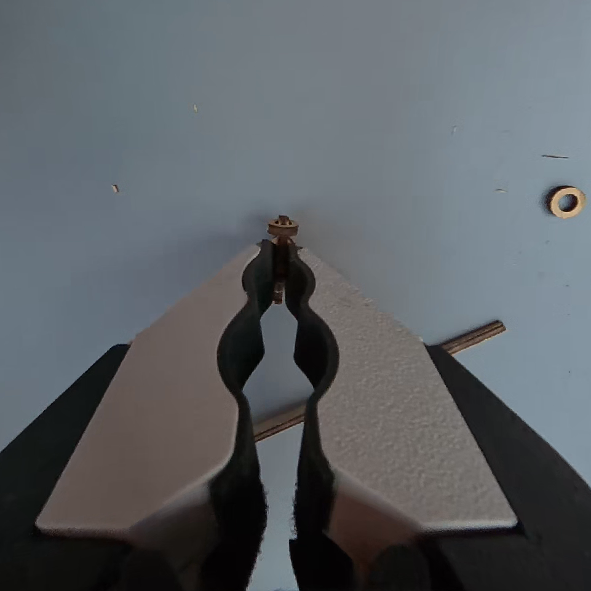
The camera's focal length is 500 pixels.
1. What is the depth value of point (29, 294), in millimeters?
Its depth is about 181 mm.
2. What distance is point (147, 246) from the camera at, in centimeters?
About 16.8 cm.
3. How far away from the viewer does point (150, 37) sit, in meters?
Close to 0.145 m.
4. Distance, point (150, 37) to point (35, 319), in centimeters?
10.9 cm or so.
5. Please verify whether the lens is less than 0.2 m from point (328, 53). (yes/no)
Yes.
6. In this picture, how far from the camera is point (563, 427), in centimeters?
16.7 cm, roughly.
